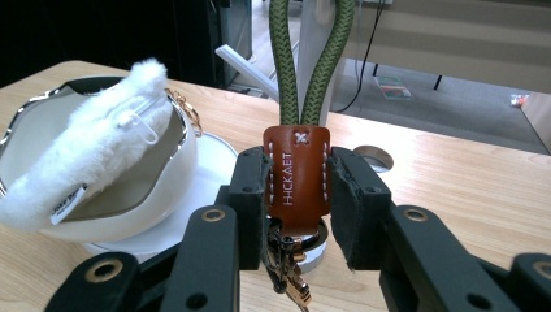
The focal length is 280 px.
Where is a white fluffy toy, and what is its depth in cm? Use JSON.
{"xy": [117, 125], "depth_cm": 15.8}
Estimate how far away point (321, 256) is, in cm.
23.4
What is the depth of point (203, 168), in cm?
29.8
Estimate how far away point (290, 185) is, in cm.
9.3
